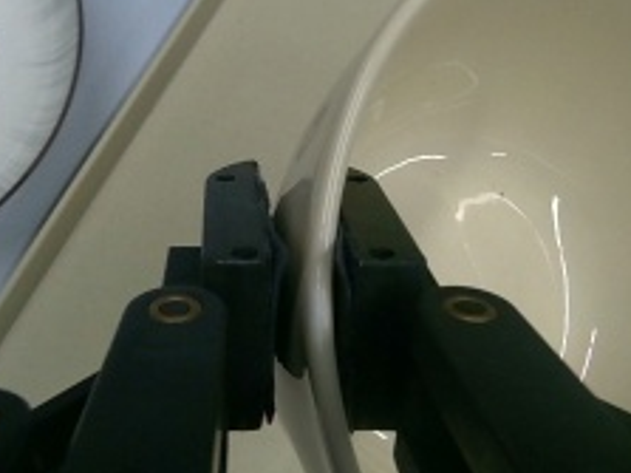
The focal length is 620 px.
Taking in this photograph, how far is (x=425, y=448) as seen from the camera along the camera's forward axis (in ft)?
0.25

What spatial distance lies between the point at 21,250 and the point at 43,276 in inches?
0.58

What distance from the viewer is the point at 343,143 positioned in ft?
0.30

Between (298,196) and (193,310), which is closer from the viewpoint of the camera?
(193,310)

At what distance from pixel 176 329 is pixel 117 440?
1.9 centimetres

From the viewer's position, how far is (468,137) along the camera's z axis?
16.3 centimetres

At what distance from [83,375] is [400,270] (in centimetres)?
18.3

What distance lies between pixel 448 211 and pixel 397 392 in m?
0.09

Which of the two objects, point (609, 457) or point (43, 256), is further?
point (43, 256)

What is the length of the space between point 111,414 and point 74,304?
7.39 inches

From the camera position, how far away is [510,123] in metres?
0.16

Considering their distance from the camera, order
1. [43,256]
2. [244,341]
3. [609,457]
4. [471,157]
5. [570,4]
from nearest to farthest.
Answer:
1. [609,457]
2. [244,341]
3. [570,4]
4. [471,157]
5. [43,256]

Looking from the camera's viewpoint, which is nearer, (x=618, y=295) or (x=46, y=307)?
(x=618, y=295)

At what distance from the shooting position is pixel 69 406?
6.9 cm

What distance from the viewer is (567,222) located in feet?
0.58

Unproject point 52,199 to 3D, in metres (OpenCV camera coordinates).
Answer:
(-0.106, -0.015, 0.236)

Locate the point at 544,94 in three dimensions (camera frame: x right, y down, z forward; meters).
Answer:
(0.056, -0.035, 0.159)

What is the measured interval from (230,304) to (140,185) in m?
0.17

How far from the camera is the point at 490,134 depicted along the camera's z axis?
0.16 metres

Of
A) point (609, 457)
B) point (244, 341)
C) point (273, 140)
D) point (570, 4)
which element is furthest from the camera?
point (273, 140)

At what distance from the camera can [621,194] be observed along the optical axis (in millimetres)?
174

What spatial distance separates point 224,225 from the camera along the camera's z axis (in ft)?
0.30

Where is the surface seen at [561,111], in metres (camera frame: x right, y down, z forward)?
(0.061, -0.031, 0.163)
